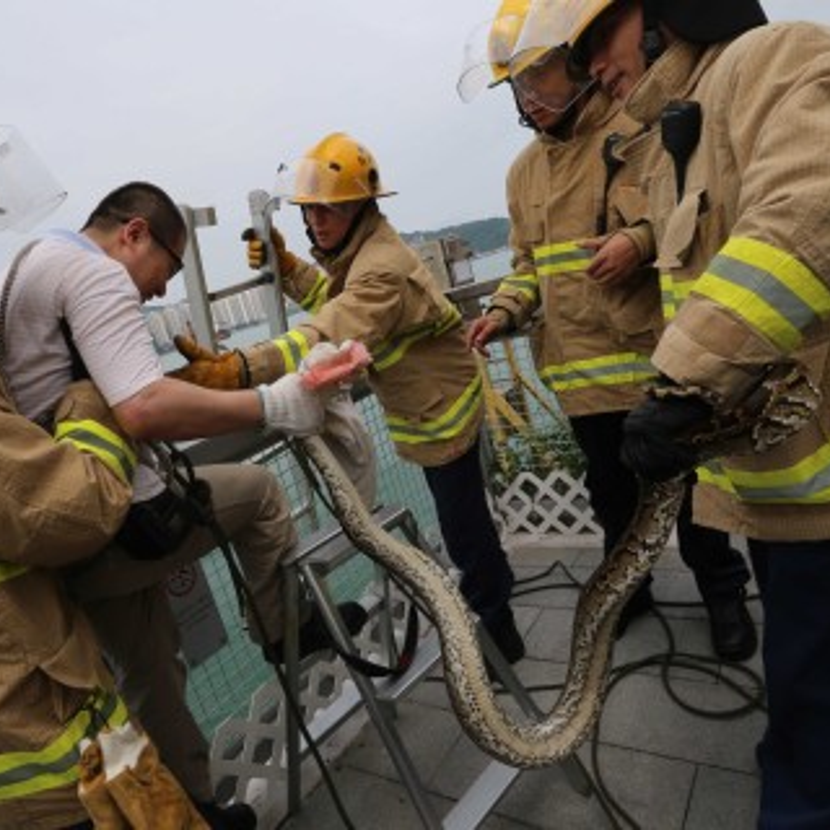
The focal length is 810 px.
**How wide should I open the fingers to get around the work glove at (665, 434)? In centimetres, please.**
I'd say 13.5 cm.

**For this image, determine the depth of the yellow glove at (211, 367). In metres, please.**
Its depth is about 1.764 m.

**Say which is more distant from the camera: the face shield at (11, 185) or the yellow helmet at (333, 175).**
Probably the yellow helmet.

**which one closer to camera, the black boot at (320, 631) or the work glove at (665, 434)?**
Should be the work glove.

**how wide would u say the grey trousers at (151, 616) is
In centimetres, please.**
I'd say 45.1 cm.

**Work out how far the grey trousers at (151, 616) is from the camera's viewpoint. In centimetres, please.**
That's 173.5 cm.

